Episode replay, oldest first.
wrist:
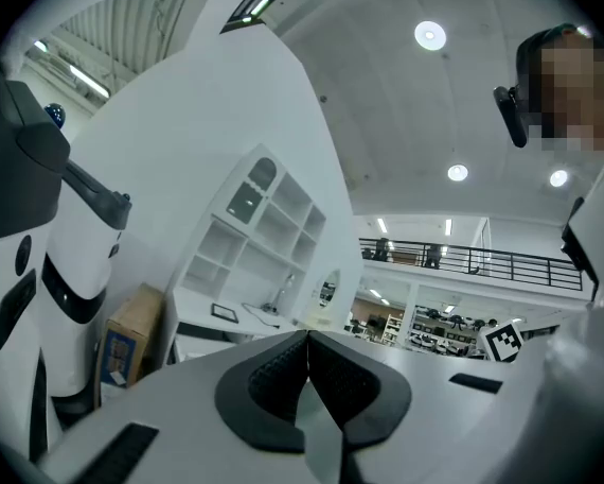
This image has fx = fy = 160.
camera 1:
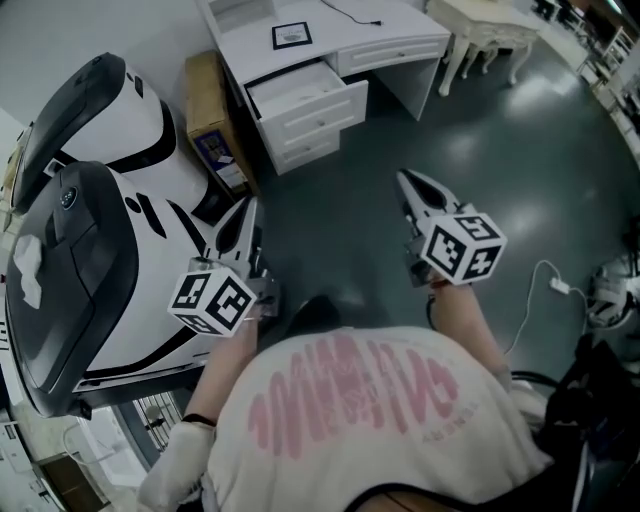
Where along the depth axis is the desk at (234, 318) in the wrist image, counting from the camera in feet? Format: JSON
{"estimate_ft": 2.6}
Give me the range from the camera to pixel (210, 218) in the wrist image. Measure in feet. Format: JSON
{"estimate_ft": 2.9}
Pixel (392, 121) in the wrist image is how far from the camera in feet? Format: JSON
{"estimate_ft": 11.5}
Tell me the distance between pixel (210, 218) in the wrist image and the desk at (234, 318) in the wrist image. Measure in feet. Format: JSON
{"estimate_ft": 2.0}
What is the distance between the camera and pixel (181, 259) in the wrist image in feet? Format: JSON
{"estimate_ft": 3.0}
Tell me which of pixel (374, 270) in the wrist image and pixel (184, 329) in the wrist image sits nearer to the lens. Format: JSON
{"estimate": "pixel (184, 329) in the wrist image"}
